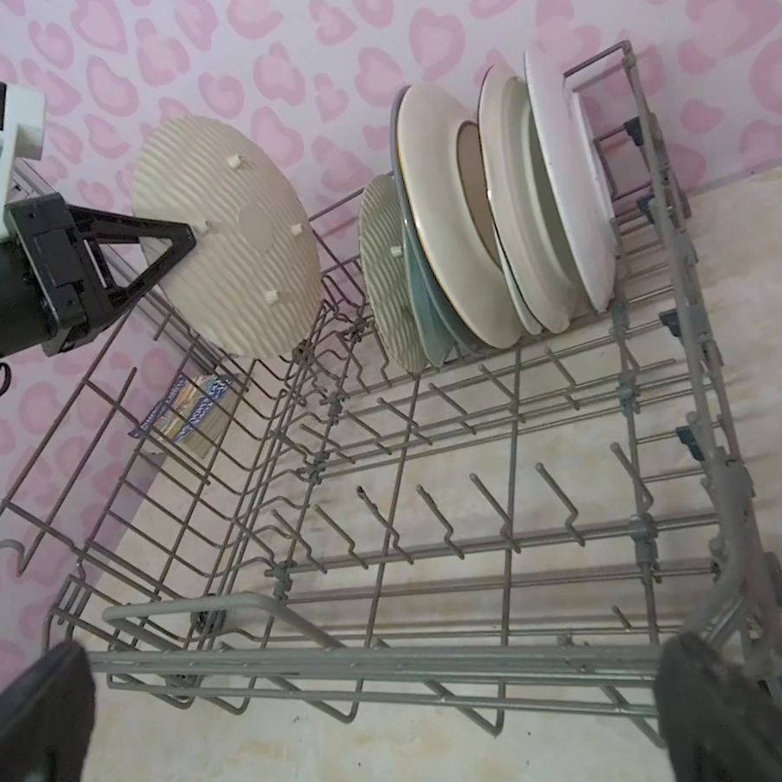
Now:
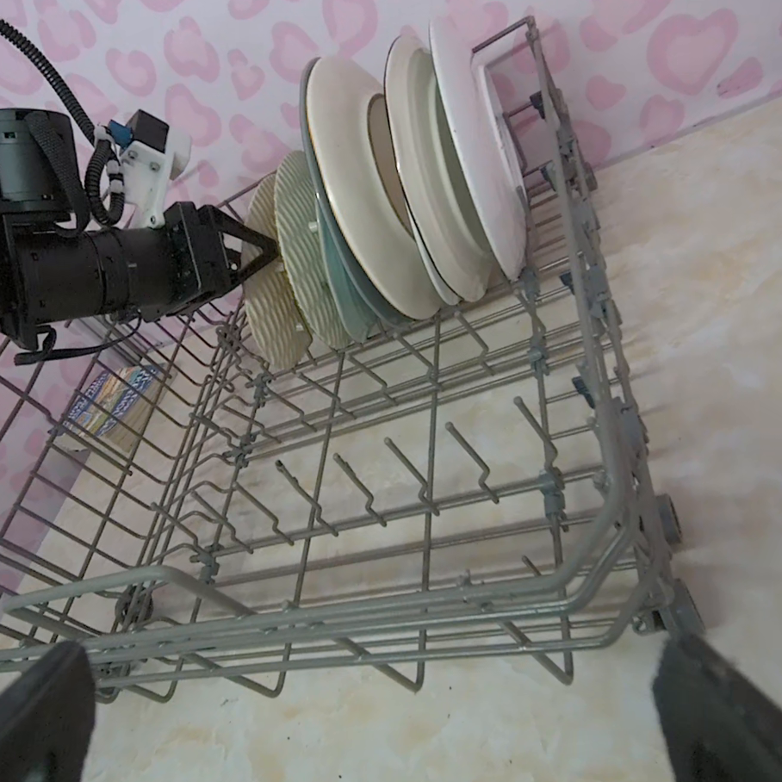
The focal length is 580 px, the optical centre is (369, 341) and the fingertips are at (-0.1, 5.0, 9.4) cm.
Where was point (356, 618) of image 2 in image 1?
[441, 663]
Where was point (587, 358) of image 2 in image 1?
[694, 406]
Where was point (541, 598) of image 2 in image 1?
[651, 669]
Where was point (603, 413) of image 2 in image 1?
[713, 469]
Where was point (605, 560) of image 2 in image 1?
[721, 629]
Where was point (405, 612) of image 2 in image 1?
[491, 662]
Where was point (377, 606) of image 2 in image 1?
[463, 654]
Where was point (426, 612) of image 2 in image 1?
[513, 665]
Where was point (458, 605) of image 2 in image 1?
[550, 663]
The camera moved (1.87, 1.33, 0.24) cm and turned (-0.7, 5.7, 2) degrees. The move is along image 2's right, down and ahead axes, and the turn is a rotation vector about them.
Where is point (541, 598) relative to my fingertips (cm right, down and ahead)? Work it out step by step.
Same point in image 1: (651, 669)
Lens distortion: small
Corrected for the turn = (651, 669) rotated by (0.7, -5.7, -2) degrees = (592, 638)
Parallax in x = 592 - 541 = 51 px
Pixels from centre = 592 - 369 = 223 px
Depth = (focal length * move right - pixels from centre * move ahead) / parallax = (580 * 1.87 - 223 * 0.24) / 51 = (1084.6 - 53.52) / 51 = 1031.08 / 51 = 20.2 cm
Right of the camera: about 6.0 cm
Down from the camera: about 8.4 cm
Offset = (right, down, depth) - fingertips = (6.0, 8.4, 20.2) - (-0.1, 5.0, 9.4) = (6.1, 3.4, 10.8) cm
If I closed now, would that point be between the fingertips? no
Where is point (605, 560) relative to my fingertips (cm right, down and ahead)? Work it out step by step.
Same point in image 1: (721, 629)
Lens distortion: small
Corrected for the turn = (721, 629) rotated by (0.7, -5.7, -2) degrees = (654, 595)
Parallax in x = 654 - 605 = 49 px
Pixels from centre = 654 - 369 = 285 px
Depth = (focal length * move right - pixels from centre * move ahead) / parallax = (580 * 1.87 - 285 * 0.24) / 49 = (1084.6 - 68.4) / 49 = 1016.2 / 49 = 20.7 cm
Right of the camera: about 8.4 cm
Down from the camera: about 7.3 cm
Offset = (right, down, depth) - fingertips = (8.4, 7.3, 20.7) - (-0.1, 5.0, 9.4) = (8.5, 2.3, 11.3) cm
If I closed now, would that point be between the fingertips? no
